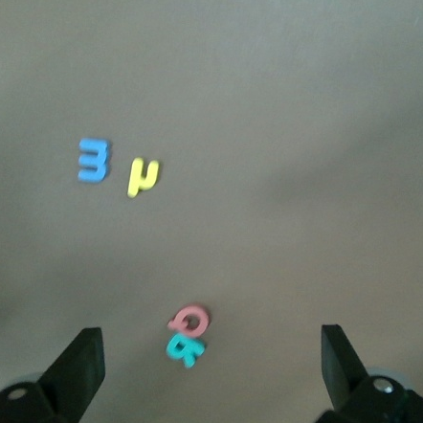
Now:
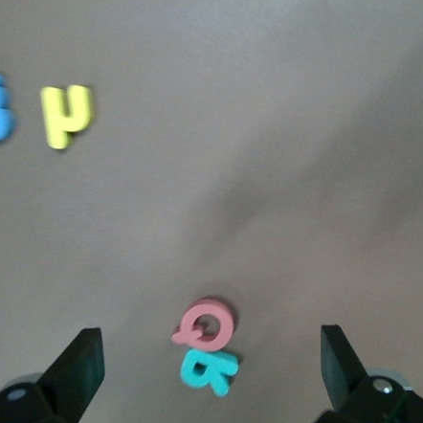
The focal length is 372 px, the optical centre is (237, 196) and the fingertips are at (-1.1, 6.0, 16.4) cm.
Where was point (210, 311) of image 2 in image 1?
[194, 311]
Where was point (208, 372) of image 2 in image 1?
[184, 350]
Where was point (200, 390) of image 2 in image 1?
[176, 361]
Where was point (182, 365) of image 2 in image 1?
[169, 342]
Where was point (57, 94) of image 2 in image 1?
[142, 165]
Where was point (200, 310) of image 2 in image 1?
[188, 311]
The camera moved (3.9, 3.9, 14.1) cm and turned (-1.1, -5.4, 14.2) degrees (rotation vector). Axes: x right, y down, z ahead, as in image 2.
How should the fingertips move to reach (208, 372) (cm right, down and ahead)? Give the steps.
In image 1: (184, 350)
Lens distortion: small
With the camera's turn undone = (184, 350) rotated by (1.1, 5.4, -14.2) degrees = (257, 345)
Disparity in x = 257 − 208 = 49 px
Pixels from centre = 257 − 237 = 20 px
Depth = (focal length × move right − pixels from centre × move ahead) ÷ disparity = (372 × 3.9 − 20 × 14.1) ÷ 49 = (1450.8 − 282) ÷ 49 = 1168.8 ÷ 49 = 23.9 cm
Right of the camera = (x − centre x) × depth ÷ focal length = (208 − 237) × 23.9 ÷ 372 = -1.9 cm
Down from the camera = (y − centre y) × depth ÷ focal length = (372 − 196) × 23.9 ÷ 372 = 11.3 cm
Offset = (right, down, depth) − fingertips = (-1.9, 11.3, 23.9) − (-1.1, 6.0, 16.4) = (-0.8, 5.3, 7.5) cm
Would closing now pinch that exact spot? no
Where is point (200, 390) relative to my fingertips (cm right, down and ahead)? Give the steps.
In image 1: (176, 361)
Lens distortion: small
With the camera's turn undone = (176, 361) rotated by (1.1, 5.4, -14.2) degrees = (252, 357)
Disparity in x = 252 − 200 = 52 px
Pixels from centre = 252 − 237 = 15 px
Depth = (focal length × move right − pixels from centre × move ahead) ÷ disparity = (372 × 3.9 − 15 × 14.1) ÷ 52 = (1450.8 − 211.5) ÷ 52 = 1239.3 ÷ 52 = 23.8 cm
Right of the camera ≈ -2.4 cm
Down from the camera ≈ 12.6 cm
Offset = (right, down, depth) − fingertips = (-2.4, 12.6, 23.8) − (-1.1, 6.0, 16.4) = (-1.3, 6.6, 7.4) cm
Would closing now pinch that exact spot? no
